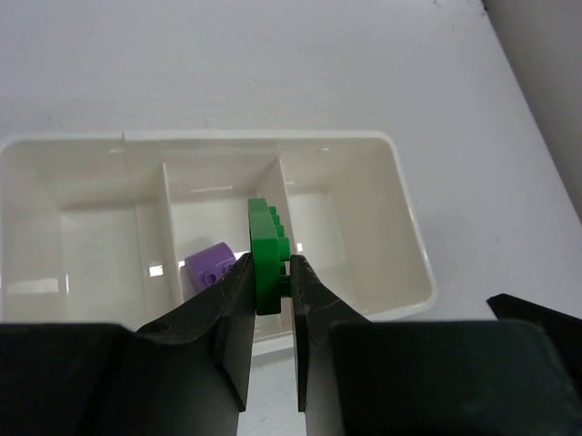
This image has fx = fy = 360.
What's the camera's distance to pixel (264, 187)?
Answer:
Its depth is about 0.307m.
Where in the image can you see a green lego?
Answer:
(265, 253)
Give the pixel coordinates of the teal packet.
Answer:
This image doesn't seem to have a teal packet in it.
